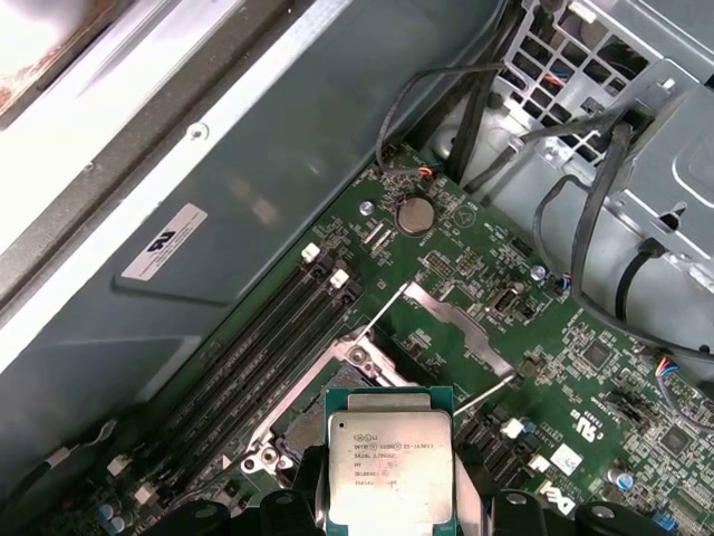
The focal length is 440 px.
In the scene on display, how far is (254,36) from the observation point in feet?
0.332

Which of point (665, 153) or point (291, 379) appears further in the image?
point (291, 379)

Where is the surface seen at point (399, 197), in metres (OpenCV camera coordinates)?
(0.025, -0.043, 0.247)

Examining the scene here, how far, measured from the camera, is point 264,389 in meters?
0.240

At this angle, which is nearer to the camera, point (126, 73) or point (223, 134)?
point (223, 134)

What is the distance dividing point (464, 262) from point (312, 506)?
0.531 feet

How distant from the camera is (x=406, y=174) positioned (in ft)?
0.821

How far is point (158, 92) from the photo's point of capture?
0.328 ft

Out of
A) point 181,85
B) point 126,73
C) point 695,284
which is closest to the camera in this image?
point 181,85

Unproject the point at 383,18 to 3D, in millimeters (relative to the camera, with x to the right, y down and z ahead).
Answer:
(9, -85, 145)

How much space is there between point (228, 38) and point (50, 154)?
0.251m

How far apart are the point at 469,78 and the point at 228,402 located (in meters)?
0.237

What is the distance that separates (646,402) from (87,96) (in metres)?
0.382

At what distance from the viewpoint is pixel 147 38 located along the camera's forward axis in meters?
0.289

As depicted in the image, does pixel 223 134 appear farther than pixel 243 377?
No

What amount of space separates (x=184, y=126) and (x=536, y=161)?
222 mm

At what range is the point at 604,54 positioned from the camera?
0.190 metres

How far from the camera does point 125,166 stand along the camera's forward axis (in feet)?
0.324

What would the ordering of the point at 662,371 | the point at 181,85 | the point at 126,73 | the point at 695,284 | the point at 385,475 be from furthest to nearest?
the point at 126,73
the point at 695,284
the point at 662,371
the point at 385,475
the point at 181,85

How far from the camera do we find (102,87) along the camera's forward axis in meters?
0.287

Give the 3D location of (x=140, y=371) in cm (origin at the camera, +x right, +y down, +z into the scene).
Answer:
(-10.3, 4.6, 21.0)

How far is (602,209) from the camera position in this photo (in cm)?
25.5

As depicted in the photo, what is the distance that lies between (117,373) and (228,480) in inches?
3.51
